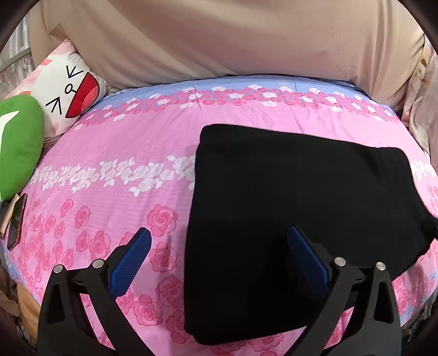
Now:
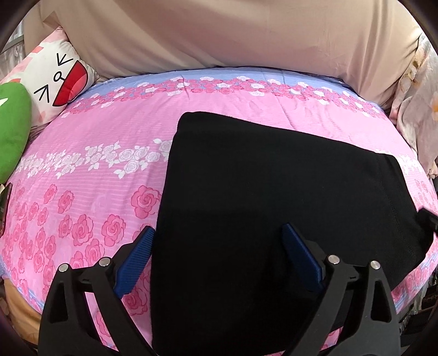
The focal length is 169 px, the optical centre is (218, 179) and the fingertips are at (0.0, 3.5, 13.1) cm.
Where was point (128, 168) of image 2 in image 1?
[143, 186]
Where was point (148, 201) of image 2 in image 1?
[164, 220]
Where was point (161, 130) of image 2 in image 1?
[175, 146]
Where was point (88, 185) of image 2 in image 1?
[104, 202]
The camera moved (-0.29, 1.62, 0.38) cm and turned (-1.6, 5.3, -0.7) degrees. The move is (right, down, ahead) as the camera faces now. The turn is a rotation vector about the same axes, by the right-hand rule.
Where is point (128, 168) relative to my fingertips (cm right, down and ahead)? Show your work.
Same point in image 1: (143, 186)
Lens distortion: too large to triangulate
Depth ≈ 20.0 cm
Right of the camera ≈ -11.8 cm
Down from the camera ≈ -1.4 cm
From the fingertips = (right, down, depth) - fingertips = (-11.8, -1.4, 20.0) - (0.0, 3.5, 13.1) = (-11.8, -4.9, 6.9) cm
Would closing now pinch that exact spot? no
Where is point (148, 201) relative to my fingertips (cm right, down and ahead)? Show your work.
Same point in image 1: (164, 220)
Lens distortion: small
Without the rotation = (164, 220) rotated by (1.6, -5.3, 0.7) degrees = (146, 216)
Shift in y = 216 - 201 = 15 px
Pixels from centre = 216 - 179 = 37 px
Depth = (focal length × move down - pixels from centre × move ahead) / shift = (169 × 1.62 - 37 × 0.38) / 15 = (273.78 - 14.06) / 15 = 259.72 / 15 = 17.3 cm
Right of the camera ≈ -7.6 cm
Down from the camera ≈ 2.5 cm
From the fingertips = (right, down, depth) - fingertips = (-7.6, 2.5, 17.3) - (0.0, 3.5, 13.1) = (-7.6, -1.0, 4.2) cm
Would closing now pinch that exact spot? no
